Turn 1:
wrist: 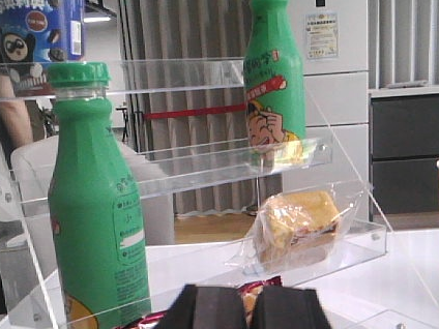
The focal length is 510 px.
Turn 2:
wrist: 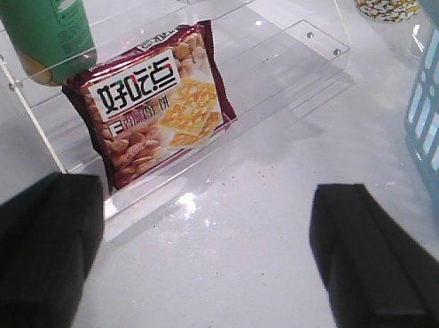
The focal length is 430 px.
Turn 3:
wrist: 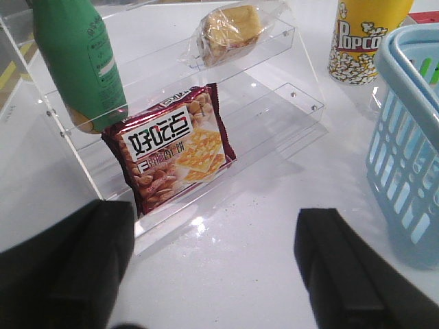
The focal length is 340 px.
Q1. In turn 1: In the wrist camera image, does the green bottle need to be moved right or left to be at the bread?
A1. right

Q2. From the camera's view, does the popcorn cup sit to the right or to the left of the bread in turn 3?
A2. right

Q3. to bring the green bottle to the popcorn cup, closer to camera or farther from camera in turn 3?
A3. farther

